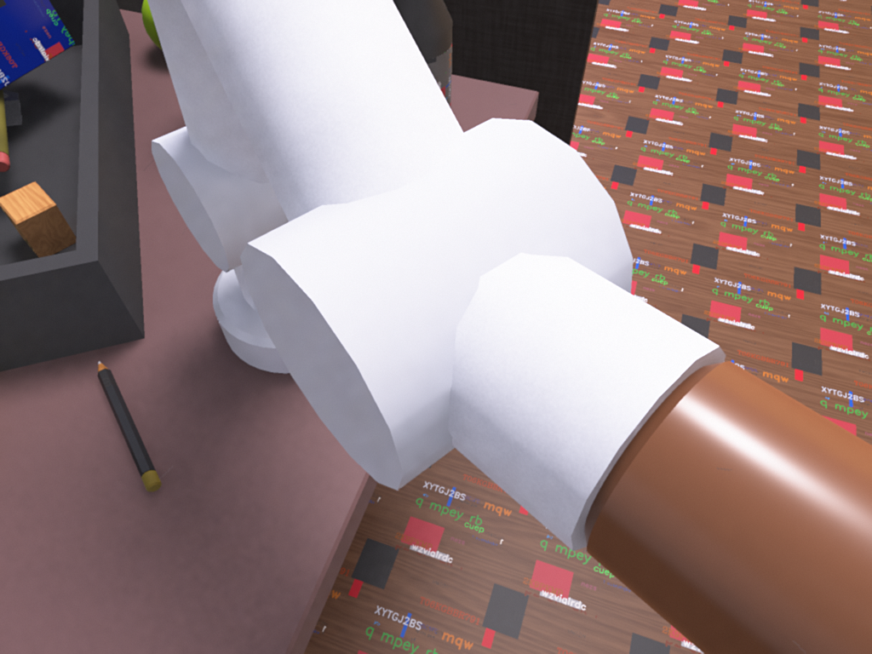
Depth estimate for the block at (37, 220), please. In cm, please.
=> 44.6 cm.
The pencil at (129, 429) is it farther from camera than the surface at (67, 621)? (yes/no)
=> Yes.
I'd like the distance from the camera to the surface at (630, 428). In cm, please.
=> 12.2 cm.
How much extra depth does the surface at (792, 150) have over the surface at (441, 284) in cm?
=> 139.0 cm.
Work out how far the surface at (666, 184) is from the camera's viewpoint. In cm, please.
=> 146.0 cm.
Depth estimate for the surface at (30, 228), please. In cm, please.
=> 44.6 cm.
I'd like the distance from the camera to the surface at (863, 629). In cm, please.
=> 10.0 cm.
